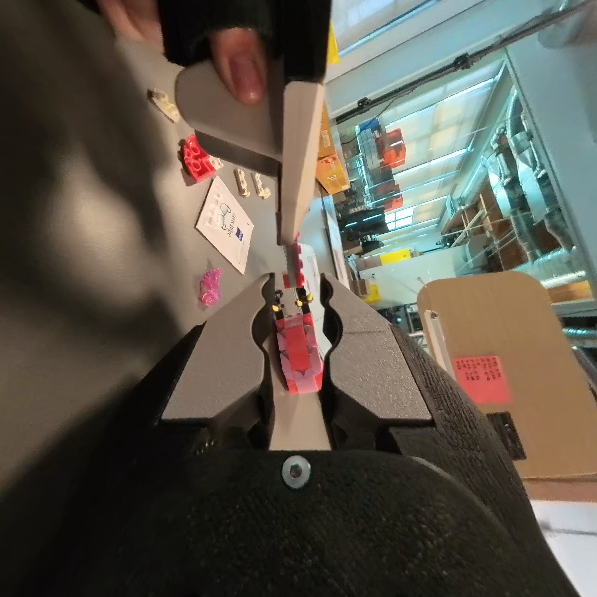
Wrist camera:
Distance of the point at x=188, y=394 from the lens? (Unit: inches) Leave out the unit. 2.7
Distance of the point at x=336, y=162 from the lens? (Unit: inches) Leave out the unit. 19.2
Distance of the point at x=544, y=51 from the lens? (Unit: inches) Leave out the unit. 95.0
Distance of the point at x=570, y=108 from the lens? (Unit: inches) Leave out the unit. 90.8
